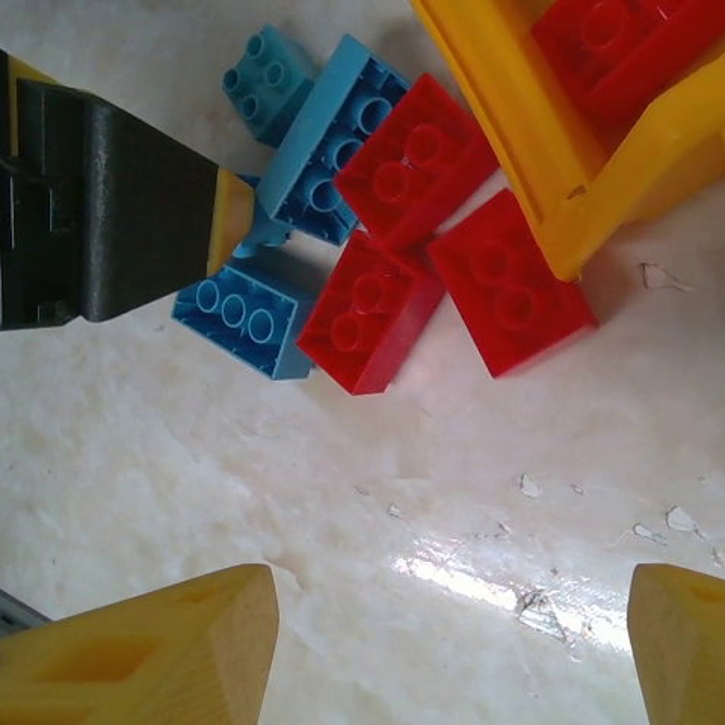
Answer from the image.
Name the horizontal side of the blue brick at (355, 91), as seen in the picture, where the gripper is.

right

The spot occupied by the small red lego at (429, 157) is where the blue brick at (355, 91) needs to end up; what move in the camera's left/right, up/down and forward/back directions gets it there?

right 1.0 in / down 1.0 in / back 0.3 in

